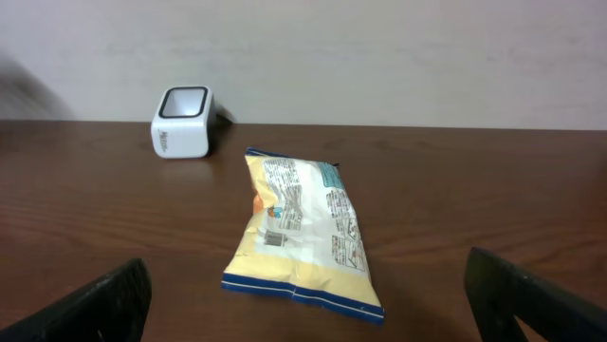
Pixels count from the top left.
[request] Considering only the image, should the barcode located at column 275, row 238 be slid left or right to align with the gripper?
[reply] right
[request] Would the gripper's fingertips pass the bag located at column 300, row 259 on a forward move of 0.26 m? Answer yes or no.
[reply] yes
